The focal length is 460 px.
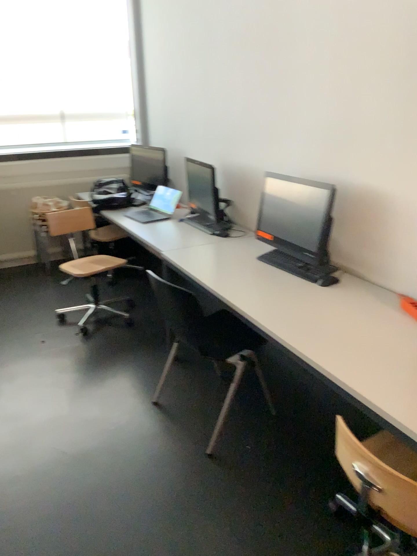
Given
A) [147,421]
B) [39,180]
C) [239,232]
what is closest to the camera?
[147,421]

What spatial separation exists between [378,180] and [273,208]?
58cm

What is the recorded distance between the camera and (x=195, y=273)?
7.88 ft

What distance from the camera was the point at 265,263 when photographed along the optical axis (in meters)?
2.53

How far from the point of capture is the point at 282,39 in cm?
251

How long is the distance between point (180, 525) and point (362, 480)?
0.81m

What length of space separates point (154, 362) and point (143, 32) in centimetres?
307

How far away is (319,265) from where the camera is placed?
2307 mm

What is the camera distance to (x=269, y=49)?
8.61 feet

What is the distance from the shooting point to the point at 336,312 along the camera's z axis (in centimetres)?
195

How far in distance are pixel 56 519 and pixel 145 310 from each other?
1.92m

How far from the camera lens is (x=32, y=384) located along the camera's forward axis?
275 cm

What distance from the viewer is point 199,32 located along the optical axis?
129 inches

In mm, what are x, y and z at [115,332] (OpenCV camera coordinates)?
(-669, 437, 3350)

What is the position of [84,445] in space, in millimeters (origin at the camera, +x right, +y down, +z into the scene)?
(-597, 842, 2248)

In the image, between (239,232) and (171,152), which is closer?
(239,232)

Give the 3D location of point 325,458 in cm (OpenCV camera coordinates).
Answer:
(55, 86, 213)

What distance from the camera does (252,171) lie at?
9.83ft

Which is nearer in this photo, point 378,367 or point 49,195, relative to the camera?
point 378,367

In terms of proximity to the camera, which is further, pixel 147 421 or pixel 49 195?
pixel 49 195

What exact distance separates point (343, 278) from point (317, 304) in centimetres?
36

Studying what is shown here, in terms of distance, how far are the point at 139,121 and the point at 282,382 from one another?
3.09 metres

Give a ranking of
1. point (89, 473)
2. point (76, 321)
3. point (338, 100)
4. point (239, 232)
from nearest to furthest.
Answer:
point (89, 473)
point (338, 100)
point (239, 232)
point (76, 321)
